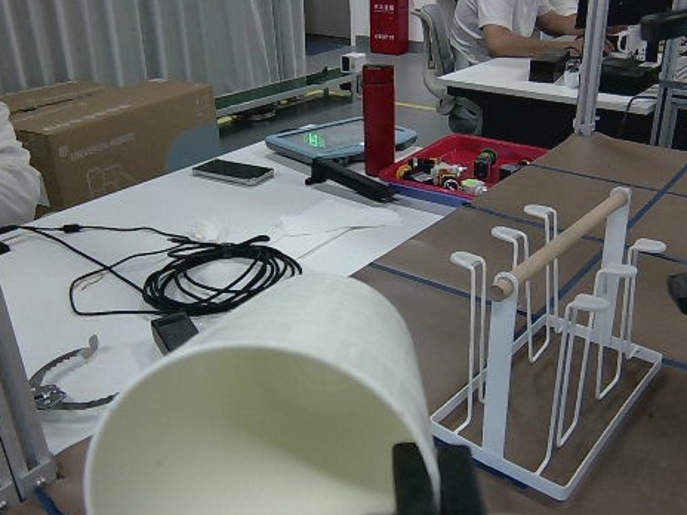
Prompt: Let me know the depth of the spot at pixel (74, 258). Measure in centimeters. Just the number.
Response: 113.0

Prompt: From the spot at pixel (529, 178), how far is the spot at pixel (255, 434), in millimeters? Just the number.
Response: 1030

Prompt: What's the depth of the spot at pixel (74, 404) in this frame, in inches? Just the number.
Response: 30.3

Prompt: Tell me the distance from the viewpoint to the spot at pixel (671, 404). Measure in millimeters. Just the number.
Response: 629

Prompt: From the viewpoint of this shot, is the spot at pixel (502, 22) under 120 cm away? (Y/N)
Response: N

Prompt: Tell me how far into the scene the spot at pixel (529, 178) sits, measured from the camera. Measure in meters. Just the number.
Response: 1.165

